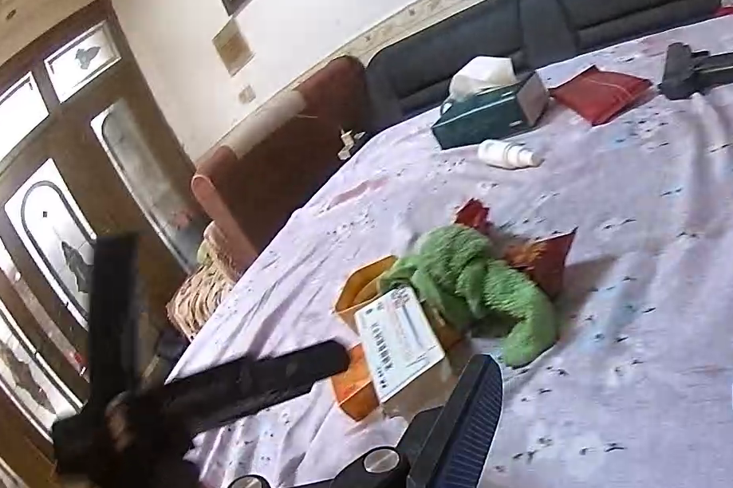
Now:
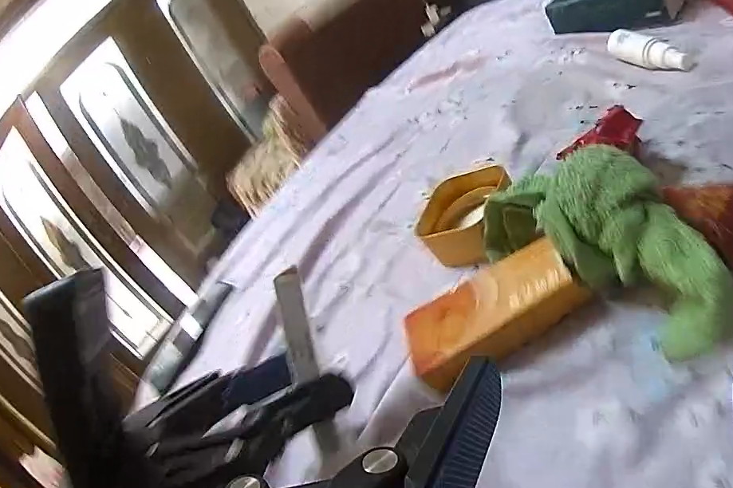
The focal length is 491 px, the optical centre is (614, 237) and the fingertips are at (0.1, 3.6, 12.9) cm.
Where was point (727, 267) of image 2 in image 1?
[546, 296]
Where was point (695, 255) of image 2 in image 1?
[519, 289]
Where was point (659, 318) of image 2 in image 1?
[502, 341]
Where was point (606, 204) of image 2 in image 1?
[458, 263]
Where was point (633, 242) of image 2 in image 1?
[479, 287]
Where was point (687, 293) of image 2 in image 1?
[516, 317]
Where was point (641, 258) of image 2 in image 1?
[486, 298]
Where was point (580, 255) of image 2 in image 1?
[444, 303]
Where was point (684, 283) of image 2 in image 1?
[513, 309]
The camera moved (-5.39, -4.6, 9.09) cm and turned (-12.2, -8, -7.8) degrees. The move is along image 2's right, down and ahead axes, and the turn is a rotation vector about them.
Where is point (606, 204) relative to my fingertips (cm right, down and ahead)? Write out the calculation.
Match in image 1: (458, 263)
Lens distortion: too large to triangulate
Depth by eye ≈ 22.0 cm
Right of the camera = (x - centre x) * depth / focal length = (606 - 614) * 22.0 / 491 = -0.4 cm
Down from the camera = (y - centre y) * depth / focal length = (204 - 237) * 22.0 / 491 = -1.5 cm
Offset = (right, down, depth) - fingertips = (-0.4, -1.5, 22.0) - (0.1, 3.6, 12.9) = (-0.5, -5.1, 9.1) cm
Would closing now pinch that exact spot? no
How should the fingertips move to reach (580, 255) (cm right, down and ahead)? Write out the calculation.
Match in image 1: (444, 303)
Lens distortion: small
Without the rotation = (444, 303) rotated by (12.2, 8, 7.8) degrees = (518, 179)
Shift in y = 179 - 255 = -76 px
Pixels from centre = 179 - 237 = -58 px
Depth = (focal length * move down - pixels from centre * move ahead) / shift = (491 * (-4.6) - (-58) * 9.09) / (-76) = (-2258.6 - (-527.22)) / (-76) = -1731.38 / (-76) = 22.8 cm
Right of the camera = (x - centre x) * depth / focal length = (580 - 614) * 22.8 / 491 = -1.6 cm
Down from the camera = (y - centre y) * depth / focal length = (255 - 237) * 22.8 / 491 = 0.8 cm
Offset = (right, down, depth) - fingertips = (-1.6, 0.8, 22.8) - (0.1, 3.6, 12.9) = (-1.7, -2.8, 9.9) cm
Would closing now pinch that exact spot? no
